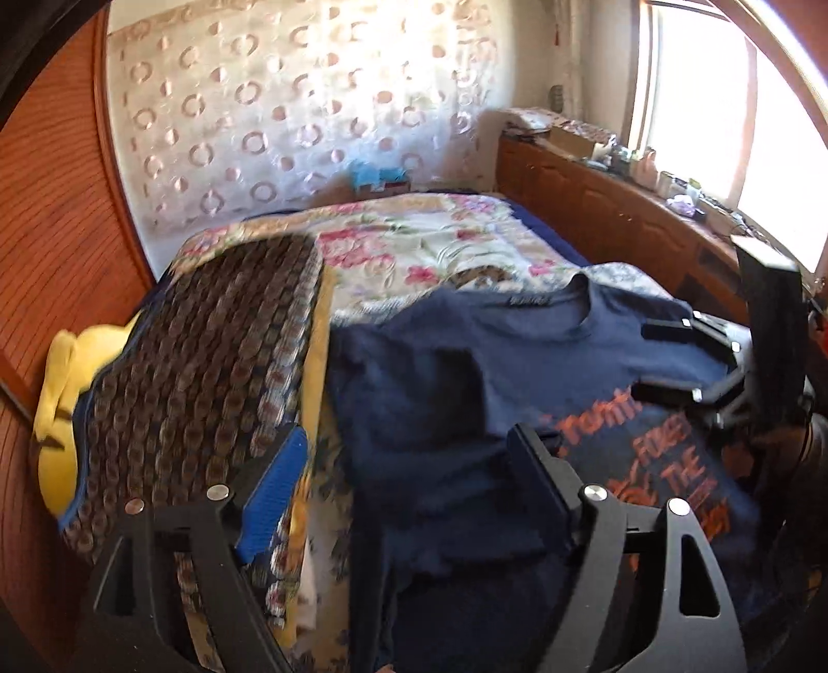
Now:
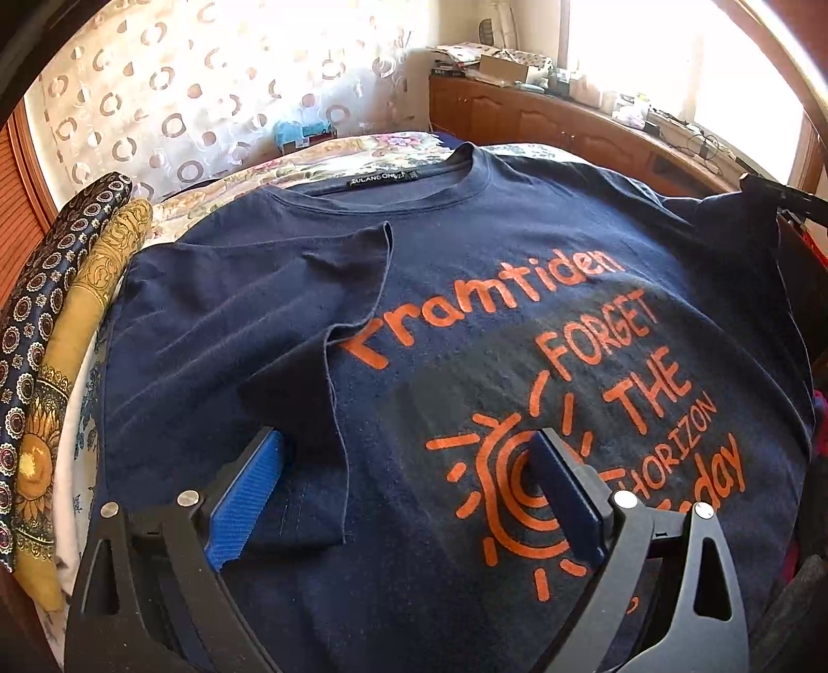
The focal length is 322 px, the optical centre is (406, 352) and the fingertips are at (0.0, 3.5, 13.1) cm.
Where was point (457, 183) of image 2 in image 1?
[584, 319]
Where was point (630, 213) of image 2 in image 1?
[693, 347]
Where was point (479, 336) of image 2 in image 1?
[606, 440]
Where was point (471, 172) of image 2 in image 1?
[592, 309]
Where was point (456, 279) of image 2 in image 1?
[592, 401]
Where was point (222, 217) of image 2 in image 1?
[418, 315]
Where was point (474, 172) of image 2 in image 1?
[593, 308]
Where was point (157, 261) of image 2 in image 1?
[371, 344]
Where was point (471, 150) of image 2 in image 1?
[586, 282]
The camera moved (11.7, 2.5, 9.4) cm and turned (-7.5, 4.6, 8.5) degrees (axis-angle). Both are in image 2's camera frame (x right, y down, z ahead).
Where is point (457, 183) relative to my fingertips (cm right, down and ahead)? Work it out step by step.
In image 1: (584, 319)
Lens distortion: too large to triangulate
Depth by eye ≈ 21.9 cm
Right of the camera ≈ 3.9 cm
Down from the camera ≈ -12.8 cm
From the fingertips = (right, down, depth) - fingertips = (3.9, -12.8, 21.9) - (0.0, 3.5, 13.1) = (3.9, -16.3, 8.8) cm
Between the fingers? no
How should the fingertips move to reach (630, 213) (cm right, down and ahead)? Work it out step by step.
In image 1: (693, 347)
Lens distortion: too large to triangulate
Depth by eye ≈ 21.5 cm
Right of the camera ≈ 20.0 cm
Down from the camera ≈ -12.3 cm
From the fingertips = (right, down, depth) - fingertips = (20.0, -12.3, 21.5) - (0.0, 3.5, 13.1) = (20.0, -15.8, 8.4) cm
Between the fingers? no
